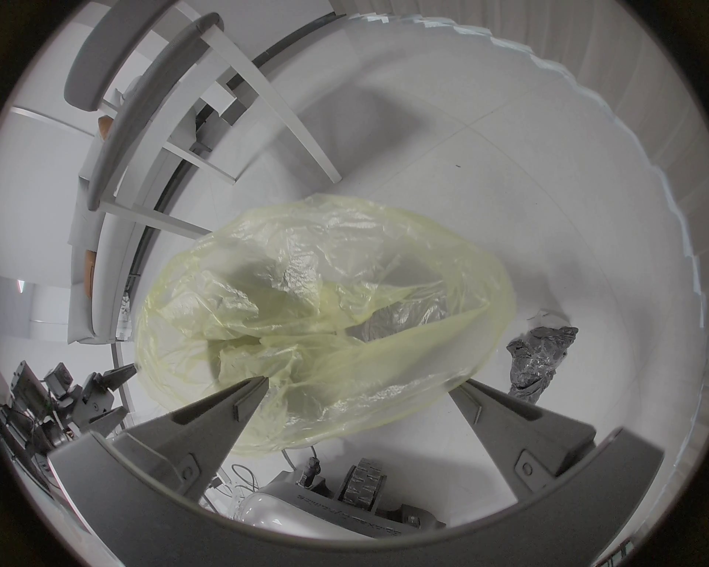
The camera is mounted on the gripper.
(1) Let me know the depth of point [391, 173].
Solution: 0.412 meters
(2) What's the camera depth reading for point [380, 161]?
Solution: 0.426 meters
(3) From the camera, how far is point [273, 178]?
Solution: 0.554 meters
